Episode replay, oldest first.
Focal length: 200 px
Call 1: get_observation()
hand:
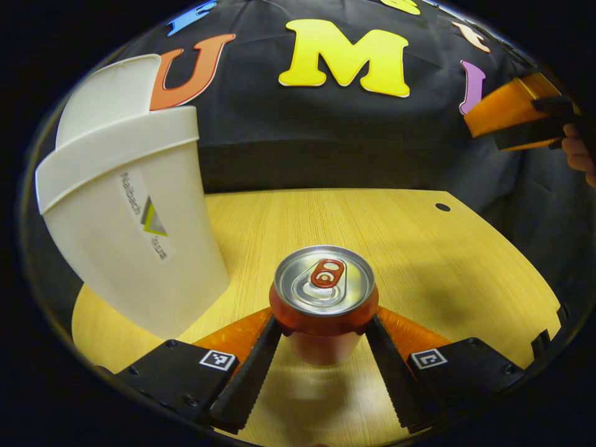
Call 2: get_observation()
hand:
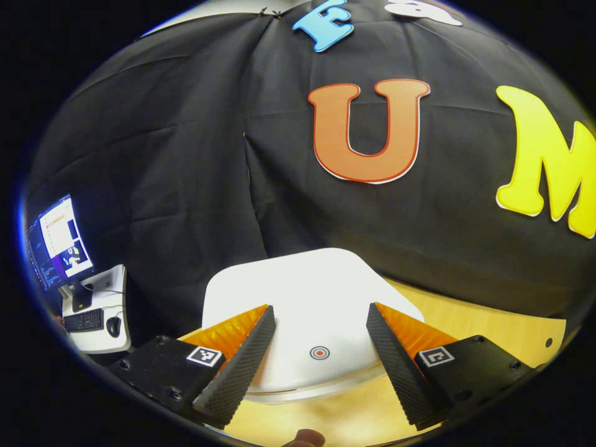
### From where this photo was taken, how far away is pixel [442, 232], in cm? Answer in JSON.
{"answer_cm": 32.5}

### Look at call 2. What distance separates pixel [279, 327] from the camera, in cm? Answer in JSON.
{"answer_cm": 14.4}

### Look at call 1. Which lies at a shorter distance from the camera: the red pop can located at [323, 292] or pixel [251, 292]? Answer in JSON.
{"answer": "red pop can located at [323, 292]"}

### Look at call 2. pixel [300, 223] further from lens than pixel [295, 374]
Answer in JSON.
{"answer": true}

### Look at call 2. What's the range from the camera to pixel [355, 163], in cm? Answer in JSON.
{"answer_cm": 41.6}

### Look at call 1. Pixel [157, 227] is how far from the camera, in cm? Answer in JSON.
{"answer_cm": 16.1}

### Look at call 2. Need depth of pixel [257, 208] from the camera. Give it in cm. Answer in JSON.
{"answer_cm": 71.5}

